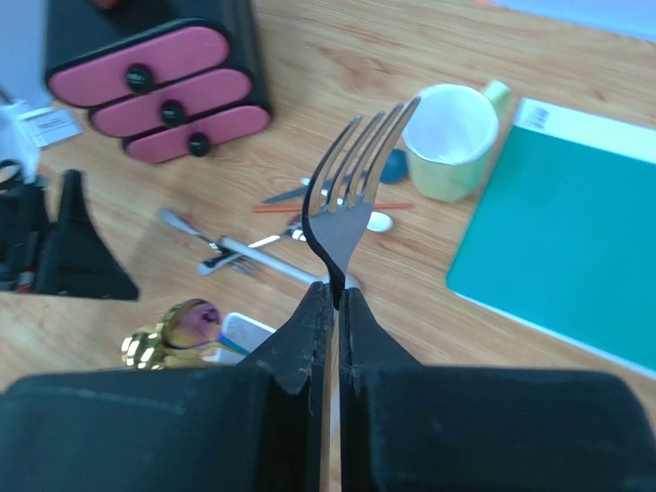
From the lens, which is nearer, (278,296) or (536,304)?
(536,304)

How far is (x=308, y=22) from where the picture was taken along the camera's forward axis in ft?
2.005

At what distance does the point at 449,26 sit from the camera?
55.8 cm

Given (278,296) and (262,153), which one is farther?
(262,153)

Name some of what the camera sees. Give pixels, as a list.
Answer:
- silver fork [351,190]

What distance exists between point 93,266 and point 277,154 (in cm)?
26.2

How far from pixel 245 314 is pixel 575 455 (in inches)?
19.06

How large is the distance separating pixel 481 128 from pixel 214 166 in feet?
1.087

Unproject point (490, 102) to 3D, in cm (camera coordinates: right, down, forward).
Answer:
(15.1, -13.3, 40.2)

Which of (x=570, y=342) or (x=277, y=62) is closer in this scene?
(x=570, y=342)

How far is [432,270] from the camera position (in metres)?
0.465

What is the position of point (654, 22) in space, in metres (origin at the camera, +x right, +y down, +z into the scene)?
(0.376, -0.256, 0.491)

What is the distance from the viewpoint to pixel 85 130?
63.9 cm

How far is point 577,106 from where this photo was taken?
0.485 metres

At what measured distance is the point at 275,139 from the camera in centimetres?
56.1

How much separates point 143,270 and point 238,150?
189 millimetres

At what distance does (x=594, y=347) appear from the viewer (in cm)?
38.8

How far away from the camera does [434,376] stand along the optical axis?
1.32 inches
